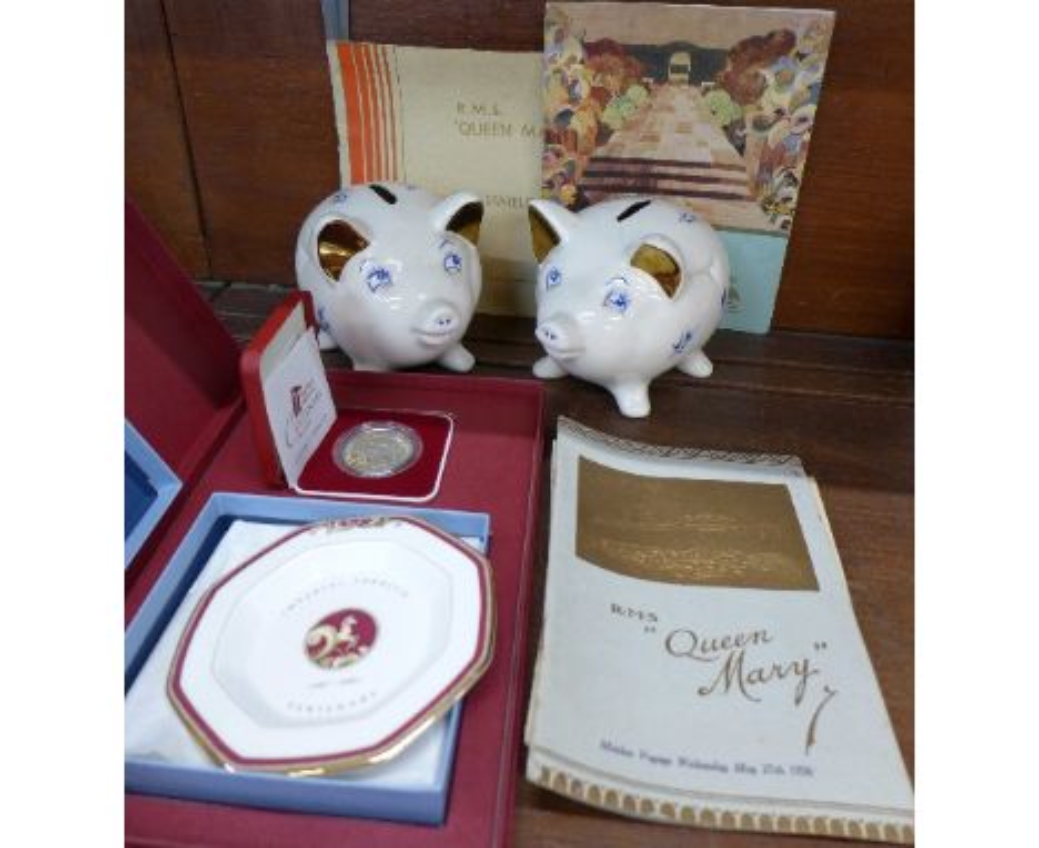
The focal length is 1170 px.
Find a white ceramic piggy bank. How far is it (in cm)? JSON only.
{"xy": [627, 294], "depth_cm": 57.3}
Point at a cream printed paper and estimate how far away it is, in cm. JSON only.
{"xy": [449, 140], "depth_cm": 65.5}
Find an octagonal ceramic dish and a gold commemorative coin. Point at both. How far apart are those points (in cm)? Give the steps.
Octagonal ceramic dish: at (334, 647), depth: about 47.7 cm
Gold commemorative coin: at (378, 449), depth: about 59.1 cm
Gap in the image plane: about 7.8 cm
Depth gap = 59.1 - 47.7 = 11.4 cm
Total distance = sqrt(gap in the image plane^2 + depth gap^2) = sqrt(7.8^2 + 11.4^2) = 13.8 cm
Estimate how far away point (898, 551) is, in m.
0.545
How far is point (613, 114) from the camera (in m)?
0.631
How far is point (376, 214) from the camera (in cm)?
59.3
